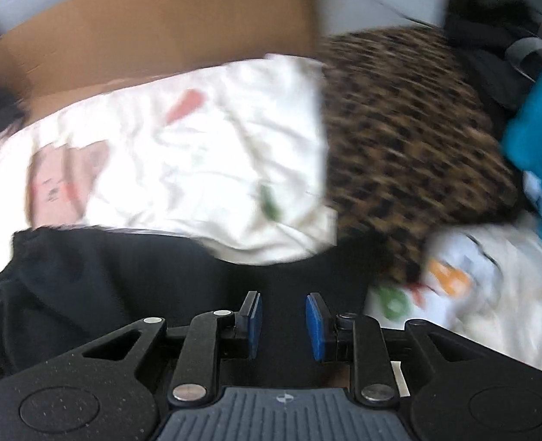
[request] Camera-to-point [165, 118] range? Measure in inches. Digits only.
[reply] 18.4
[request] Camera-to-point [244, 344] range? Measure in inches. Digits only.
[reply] 3.6
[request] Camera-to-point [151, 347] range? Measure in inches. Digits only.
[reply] 2.9
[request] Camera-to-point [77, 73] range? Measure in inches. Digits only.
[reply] 23.2
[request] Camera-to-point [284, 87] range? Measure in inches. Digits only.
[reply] 17.1
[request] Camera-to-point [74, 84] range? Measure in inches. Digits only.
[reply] 24.4
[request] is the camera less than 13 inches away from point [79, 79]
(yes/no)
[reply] No
